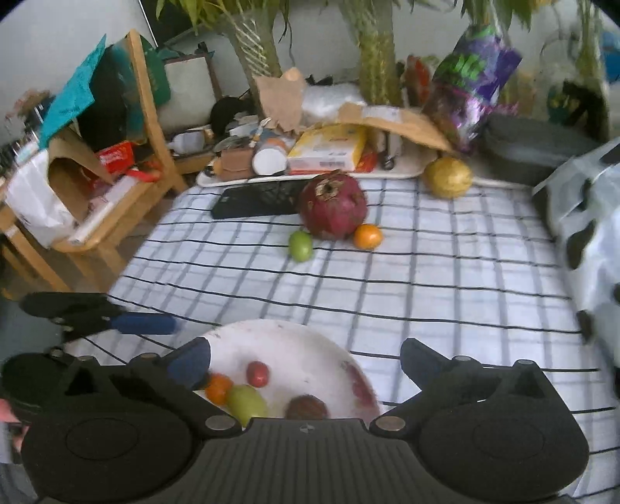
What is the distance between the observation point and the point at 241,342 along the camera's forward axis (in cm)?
24.9

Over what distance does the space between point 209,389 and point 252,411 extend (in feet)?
0.150

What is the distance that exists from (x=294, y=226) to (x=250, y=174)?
0.157m

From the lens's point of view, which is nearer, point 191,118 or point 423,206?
point 423,206

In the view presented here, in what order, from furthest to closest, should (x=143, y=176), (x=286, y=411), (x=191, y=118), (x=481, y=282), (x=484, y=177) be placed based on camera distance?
(x=191, y=118)
(x=143, y=176)
(x=484, y=177)
(x=481, y=282)
(x=286, y=411)

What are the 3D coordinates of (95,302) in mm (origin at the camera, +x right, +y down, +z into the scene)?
(-171, 26, 189)

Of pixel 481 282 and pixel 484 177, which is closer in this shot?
pixel 481 282

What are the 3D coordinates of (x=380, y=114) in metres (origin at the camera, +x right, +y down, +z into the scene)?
(0.108, -0.227, 0.373)

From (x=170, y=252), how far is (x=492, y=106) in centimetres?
53.6

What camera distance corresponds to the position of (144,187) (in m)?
0.741

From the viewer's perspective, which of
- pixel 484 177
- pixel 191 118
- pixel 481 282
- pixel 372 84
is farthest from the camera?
pixel 191 118

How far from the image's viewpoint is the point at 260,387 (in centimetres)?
22.1

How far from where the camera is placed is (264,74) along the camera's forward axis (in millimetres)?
478

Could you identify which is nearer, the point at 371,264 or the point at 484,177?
the point at 371,264

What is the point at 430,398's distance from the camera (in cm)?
6.4

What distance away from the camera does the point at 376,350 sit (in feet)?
0.775

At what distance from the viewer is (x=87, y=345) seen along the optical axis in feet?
1.030

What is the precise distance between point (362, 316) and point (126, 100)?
3.229ft

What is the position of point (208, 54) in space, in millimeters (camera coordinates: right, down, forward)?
(-370, -808, 820)

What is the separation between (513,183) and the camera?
30.4 cm

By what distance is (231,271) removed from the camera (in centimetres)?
34.4

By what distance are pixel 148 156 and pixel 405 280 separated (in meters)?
0.870

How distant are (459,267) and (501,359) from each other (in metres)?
0.107
